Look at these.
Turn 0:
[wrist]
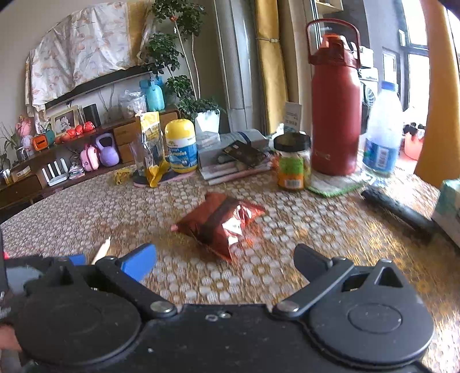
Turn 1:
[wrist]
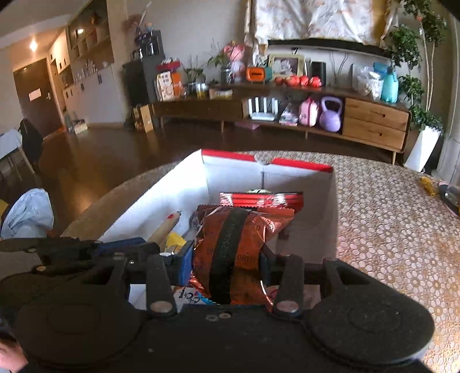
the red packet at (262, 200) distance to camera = 22.8 centimetres
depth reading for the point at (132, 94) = 220.3 centimetres
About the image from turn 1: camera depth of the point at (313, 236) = 30.5 centimetres
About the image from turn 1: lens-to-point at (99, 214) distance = 40.8 centimetres
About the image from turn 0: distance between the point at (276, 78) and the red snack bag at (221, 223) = 136.8 centimetres
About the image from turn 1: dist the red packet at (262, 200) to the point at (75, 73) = 457.8 centimetres
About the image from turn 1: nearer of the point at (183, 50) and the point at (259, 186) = the point at (259, 186)
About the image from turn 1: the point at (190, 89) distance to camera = 199.7 centimetres
